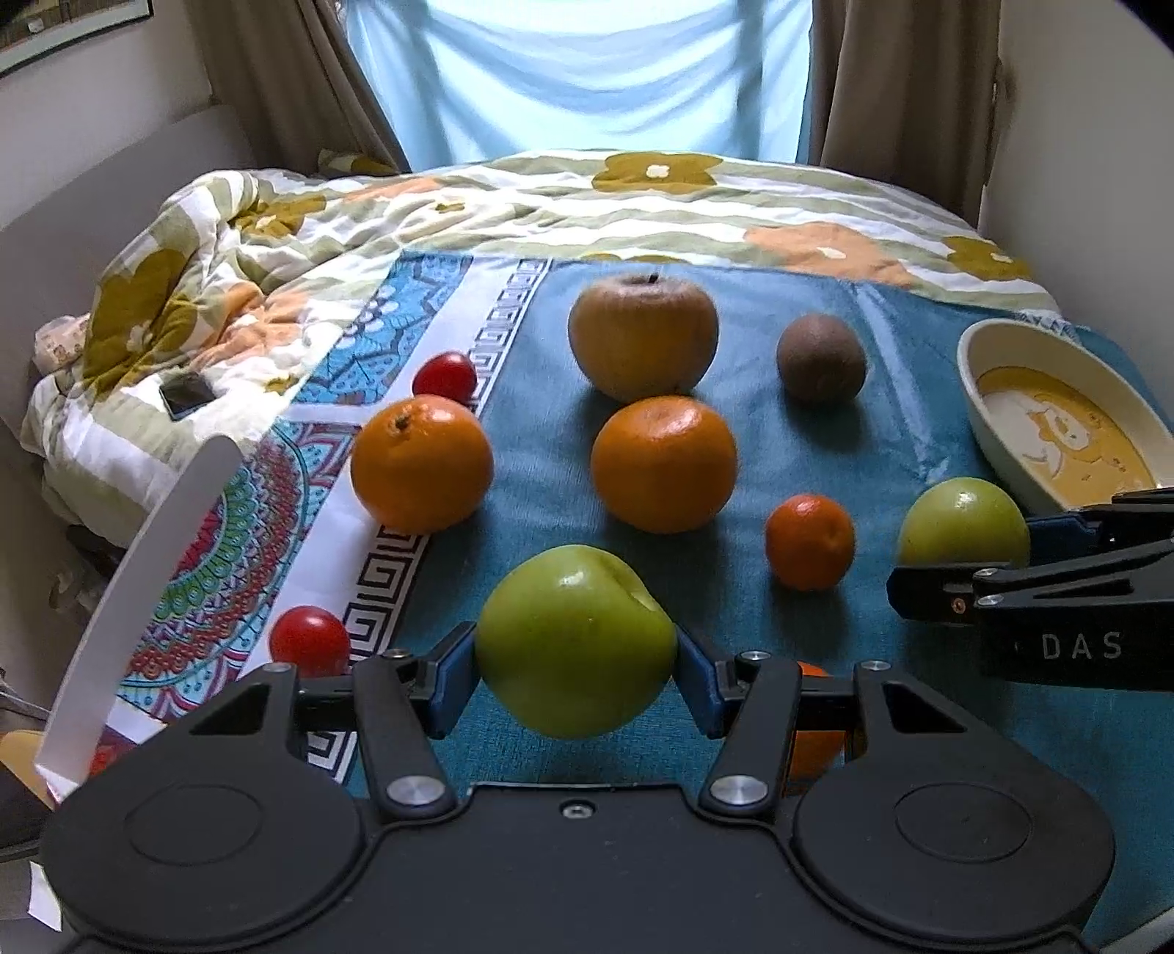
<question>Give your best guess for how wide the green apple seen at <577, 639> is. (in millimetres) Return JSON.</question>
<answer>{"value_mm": 47}</answer>
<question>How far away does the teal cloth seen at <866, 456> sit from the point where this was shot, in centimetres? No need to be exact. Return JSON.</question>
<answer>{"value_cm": 24}</answer>
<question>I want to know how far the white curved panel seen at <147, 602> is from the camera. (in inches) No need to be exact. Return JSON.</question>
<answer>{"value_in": 8}</answer>
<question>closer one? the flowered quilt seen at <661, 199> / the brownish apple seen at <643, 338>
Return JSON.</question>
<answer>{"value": "brownish apple"}</answer>
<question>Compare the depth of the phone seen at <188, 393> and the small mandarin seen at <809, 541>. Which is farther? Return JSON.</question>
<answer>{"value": "phone"}</answer>
